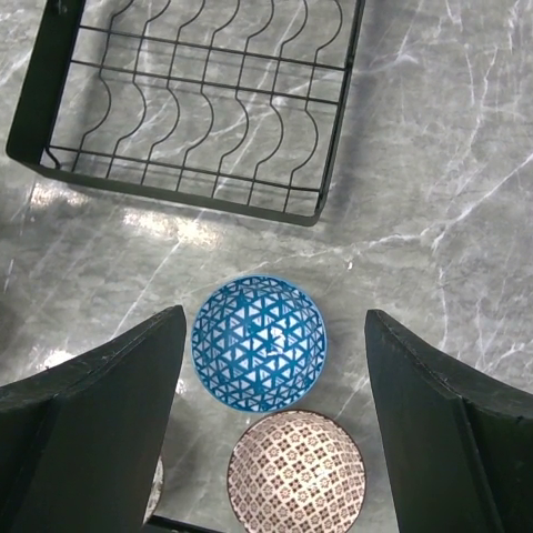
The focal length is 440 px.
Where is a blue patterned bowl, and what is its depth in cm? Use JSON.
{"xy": [259, 338], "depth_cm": 42.5}
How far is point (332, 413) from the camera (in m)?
0.427
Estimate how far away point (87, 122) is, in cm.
45.6
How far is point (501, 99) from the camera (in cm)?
45.2
